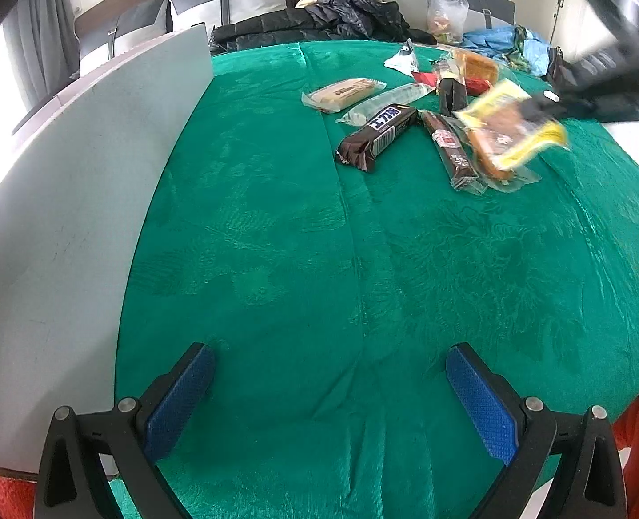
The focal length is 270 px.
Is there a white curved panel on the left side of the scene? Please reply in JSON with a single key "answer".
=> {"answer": "yes"}
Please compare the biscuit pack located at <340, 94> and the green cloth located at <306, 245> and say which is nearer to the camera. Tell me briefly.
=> The green cloth sits closer.
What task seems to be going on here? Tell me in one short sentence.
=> Robot grippers seem to be picking up packaged snacks from a table.
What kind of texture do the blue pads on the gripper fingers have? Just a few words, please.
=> A fine raised grid texture
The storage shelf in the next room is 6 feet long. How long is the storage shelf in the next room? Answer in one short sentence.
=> The storage shelf is 6 feet long.
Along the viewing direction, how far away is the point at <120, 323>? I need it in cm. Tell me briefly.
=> 12.2 centimeters from the camera.
